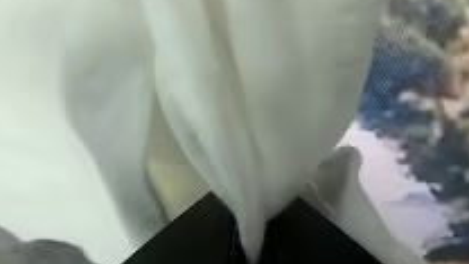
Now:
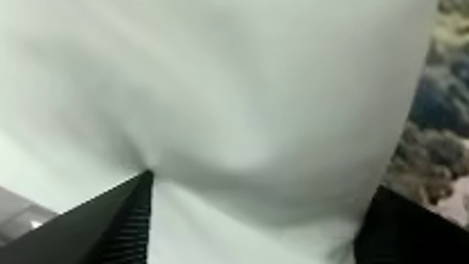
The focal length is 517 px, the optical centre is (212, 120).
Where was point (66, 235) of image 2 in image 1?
on the gripper
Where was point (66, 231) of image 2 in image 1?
on the gripper
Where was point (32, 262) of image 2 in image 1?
on the gripper
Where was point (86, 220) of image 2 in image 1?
on the gripper
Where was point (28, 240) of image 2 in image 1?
on the gripper
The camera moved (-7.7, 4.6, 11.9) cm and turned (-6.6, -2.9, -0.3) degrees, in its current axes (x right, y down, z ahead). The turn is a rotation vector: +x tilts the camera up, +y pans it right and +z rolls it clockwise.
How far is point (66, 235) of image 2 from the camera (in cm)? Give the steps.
Match in image 1: it moves with the camera, so can't triangulate
Depth ≈ 12.6 cm
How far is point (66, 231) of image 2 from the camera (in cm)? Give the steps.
Match in image 1: it moves with the camera, so can't triangulate
Depth ≈ 12.8 cm
